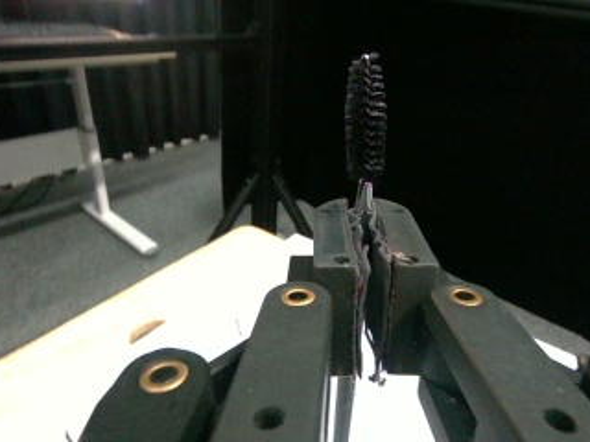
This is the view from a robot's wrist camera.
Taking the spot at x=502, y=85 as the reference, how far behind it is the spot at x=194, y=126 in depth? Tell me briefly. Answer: by 5.2 ft
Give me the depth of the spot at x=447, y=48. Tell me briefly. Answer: 3.4 ft or so.
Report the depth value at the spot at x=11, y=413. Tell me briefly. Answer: Estimated at 1.2 ft.
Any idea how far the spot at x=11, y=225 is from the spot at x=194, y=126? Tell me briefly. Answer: About 3.9 ft apart.
